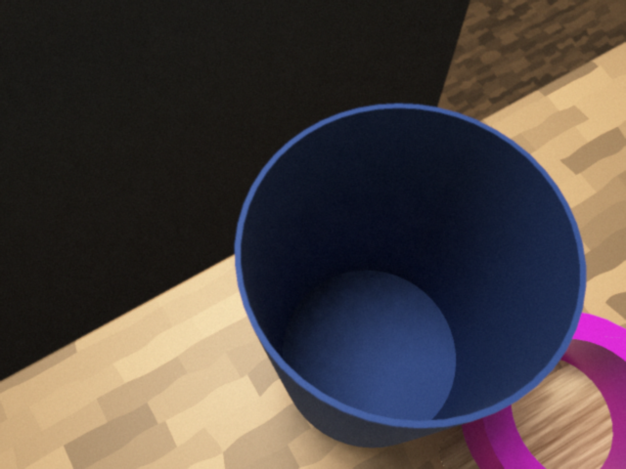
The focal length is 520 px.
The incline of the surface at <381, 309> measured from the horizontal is 0 deg.
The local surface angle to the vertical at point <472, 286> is 0 deg.
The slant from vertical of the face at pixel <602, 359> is 0 deg.
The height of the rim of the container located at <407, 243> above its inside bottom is 17.8cm.
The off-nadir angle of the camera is 24 deg.
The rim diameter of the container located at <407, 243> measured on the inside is 11.3cm.
